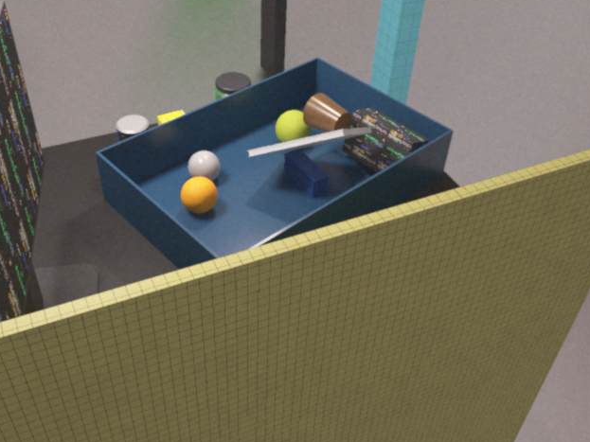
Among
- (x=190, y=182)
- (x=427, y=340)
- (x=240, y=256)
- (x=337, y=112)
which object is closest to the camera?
(x=240, y=256)

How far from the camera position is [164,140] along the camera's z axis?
1.393m

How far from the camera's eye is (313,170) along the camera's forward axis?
1.394 metres

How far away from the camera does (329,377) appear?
99.9 centimetres

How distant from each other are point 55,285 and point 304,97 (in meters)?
0.767

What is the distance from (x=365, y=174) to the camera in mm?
1467

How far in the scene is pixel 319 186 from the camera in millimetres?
1387

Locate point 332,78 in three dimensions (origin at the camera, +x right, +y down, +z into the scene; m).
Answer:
(0.089, -0.337, 1.593)

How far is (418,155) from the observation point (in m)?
1.348

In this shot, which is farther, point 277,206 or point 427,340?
point 277,206

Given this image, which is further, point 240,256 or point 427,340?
point 427,340

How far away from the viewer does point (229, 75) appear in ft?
5.072

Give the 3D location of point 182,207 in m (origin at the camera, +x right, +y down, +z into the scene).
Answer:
(-0.228, -0.027, 1.358)

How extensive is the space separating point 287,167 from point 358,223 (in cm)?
64.7

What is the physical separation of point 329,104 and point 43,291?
67.5 centimetres

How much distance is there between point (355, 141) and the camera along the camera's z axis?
1.466 metres

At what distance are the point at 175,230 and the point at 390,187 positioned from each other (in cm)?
43.9
